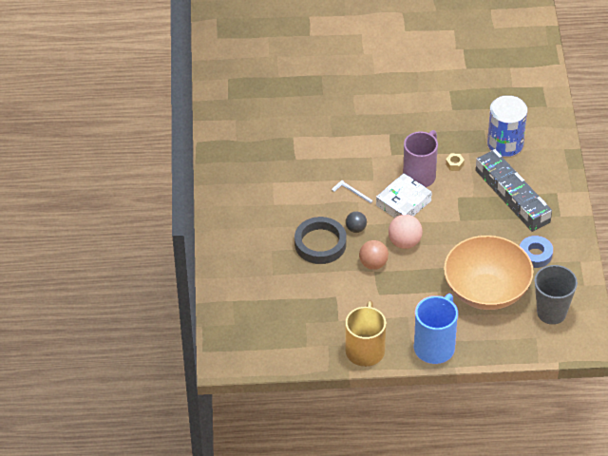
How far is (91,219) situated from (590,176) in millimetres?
1298

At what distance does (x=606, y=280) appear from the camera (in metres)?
5.107

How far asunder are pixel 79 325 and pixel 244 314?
1201 mm

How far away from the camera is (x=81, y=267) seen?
515.1 centimetres

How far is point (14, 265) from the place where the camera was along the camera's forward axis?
5157 millimetres

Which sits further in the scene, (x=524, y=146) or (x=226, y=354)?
(x=524, y=146)

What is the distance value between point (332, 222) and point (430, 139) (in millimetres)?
266

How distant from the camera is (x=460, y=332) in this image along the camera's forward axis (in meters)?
3.884

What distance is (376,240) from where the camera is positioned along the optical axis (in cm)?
396.8

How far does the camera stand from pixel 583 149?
5393 millimetres

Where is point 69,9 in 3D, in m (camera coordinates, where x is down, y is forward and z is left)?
(-0.613, 5.754, 0.658)

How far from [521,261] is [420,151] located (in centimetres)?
34.1

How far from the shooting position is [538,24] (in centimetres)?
442.2

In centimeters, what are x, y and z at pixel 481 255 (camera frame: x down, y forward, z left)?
(5.3, 397.6, -34.4)

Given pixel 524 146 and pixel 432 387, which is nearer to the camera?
pixel 524 146

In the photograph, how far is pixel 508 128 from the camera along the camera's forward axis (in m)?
4.104
